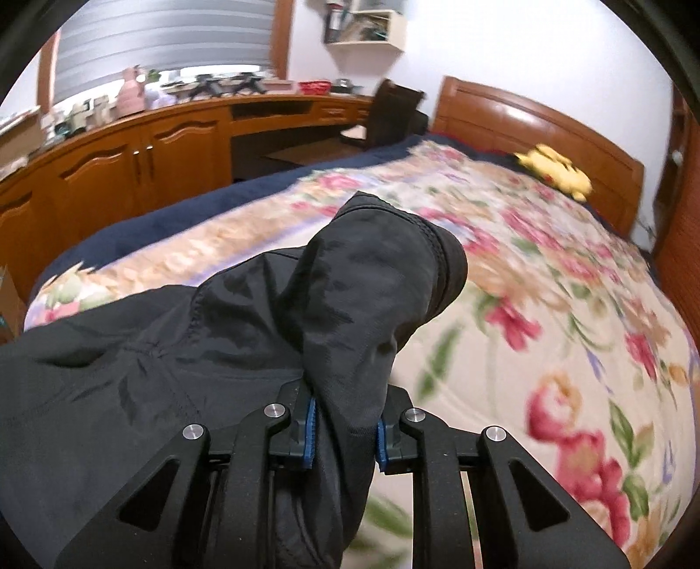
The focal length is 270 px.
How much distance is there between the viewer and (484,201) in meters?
0.740

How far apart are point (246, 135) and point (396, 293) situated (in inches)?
52.26

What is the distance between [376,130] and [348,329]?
1.198 metres

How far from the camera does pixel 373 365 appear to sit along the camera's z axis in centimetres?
9.0

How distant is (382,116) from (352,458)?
4.112 ft

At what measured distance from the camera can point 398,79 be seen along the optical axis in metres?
1.484

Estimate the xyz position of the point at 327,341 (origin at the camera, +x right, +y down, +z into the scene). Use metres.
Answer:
(-0.005, 0.018, 0.093)

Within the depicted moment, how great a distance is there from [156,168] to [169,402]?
97.4cm

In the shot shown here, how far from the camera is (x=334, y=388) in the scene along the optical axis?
8.6cm

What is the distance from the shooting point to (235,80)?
976mm

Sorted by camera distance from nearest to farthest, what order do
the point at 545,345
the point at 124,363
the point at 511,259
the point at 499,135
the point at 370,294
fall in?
the point at 370,294, the point at 124,363, the point at 545,345, the point at 511,259, the point at 499,135

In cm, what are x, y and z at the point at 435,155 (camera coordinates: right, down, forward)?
(45.4, -65.4, 113.7)

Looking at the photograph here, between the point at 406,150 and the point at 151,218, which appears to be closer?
the point at 151,218

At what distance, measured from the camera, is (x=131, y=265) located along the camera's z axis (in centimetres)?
33.6

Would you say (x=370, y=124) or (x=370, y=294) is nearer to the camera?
(x=370, y=294)

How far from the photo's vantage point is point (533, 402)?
0.232m

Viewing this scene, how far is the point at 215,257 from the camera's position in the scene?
14.85 inches
